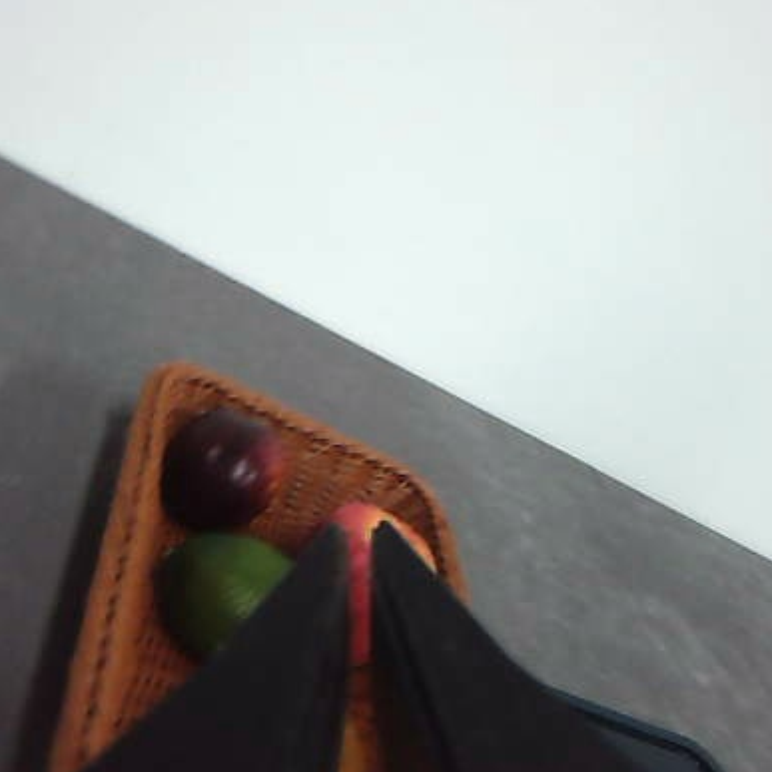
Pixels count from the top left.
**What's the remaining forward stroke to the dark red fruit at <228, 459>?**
about 29.5 centimeters

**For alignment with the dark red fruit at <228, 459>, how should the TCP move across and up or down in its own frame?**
6.7 centimeters to the left, then 14.6 centimeters down

